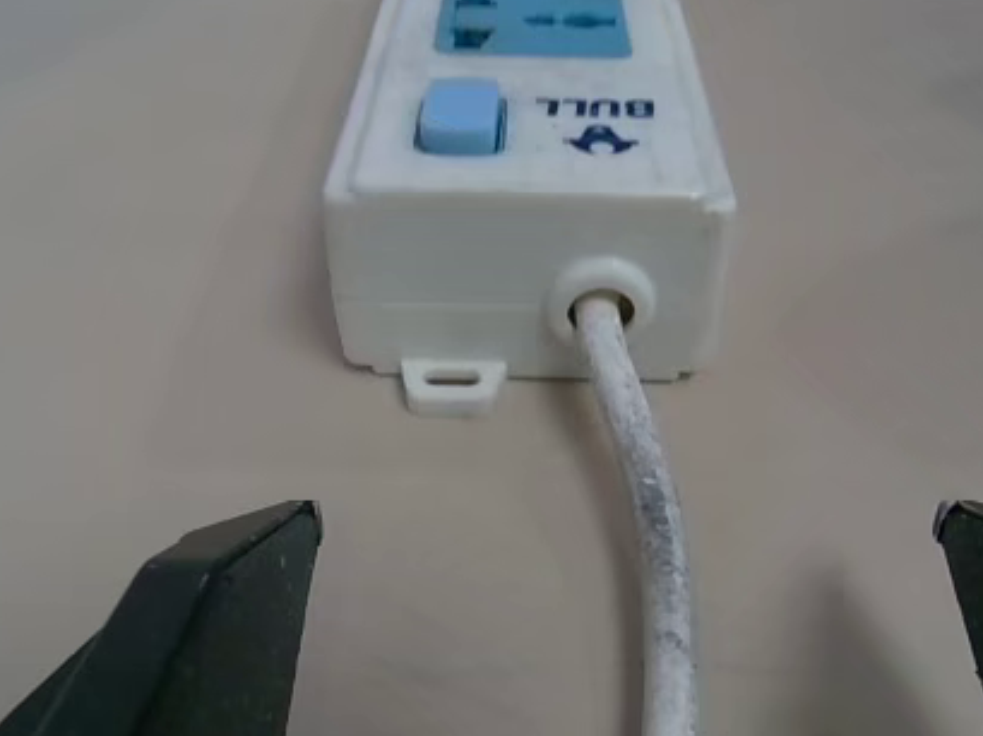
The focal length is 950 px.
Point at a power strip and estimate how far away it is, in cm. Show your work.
Pixel: (527, 162)
Edges: (337, 149), (719, 149)
Span in pixels = 719 - 337 = 382 px
Real span ≈ 5.2 cm
Distance from the camera = focal length × real span / span in pixels = 950 × 5.2 / 382 = 12.9 cm
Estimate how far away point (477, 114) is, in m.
0.13
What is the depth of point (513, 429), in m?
0.14
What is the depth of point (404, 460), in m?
0.13
